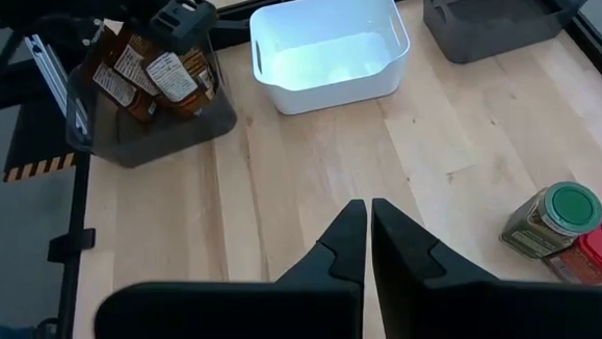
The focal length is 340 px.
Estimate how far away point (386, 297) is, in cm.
8.2
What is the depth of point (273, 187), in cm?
43.0
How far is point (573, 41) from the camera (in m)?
0.480
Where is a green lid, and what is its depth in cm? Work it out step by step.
Pixel: (574, 209)
Edges: (545, 207), (601, 207)
Size in the image = 601 − 545 = 56 px
Actual size ≈ 4.4 cm
Depth = focal length × actual size ÷ size in the image = 340 × 4.4 ÷ 56 = 26.7 cm
